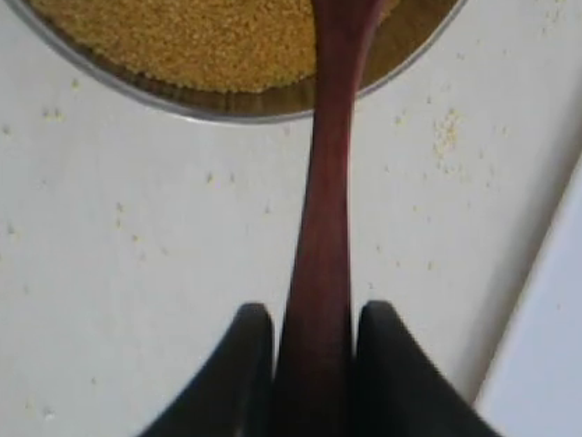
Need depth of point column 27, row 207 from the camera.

I'd estimate 20.9 cm.

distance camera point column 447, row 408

That's 8.5 cm.

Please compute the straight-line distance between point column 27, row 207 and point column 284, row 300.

Straight line: 9.9 cm.

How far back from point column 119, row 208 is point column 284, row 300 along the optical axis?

Point column 284, row 300 is farther by 4.1 cm.

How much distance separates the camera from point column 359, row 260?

About 27.5 cm from the camera.

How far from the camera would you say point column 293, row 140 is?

24.5 cm, roughly.

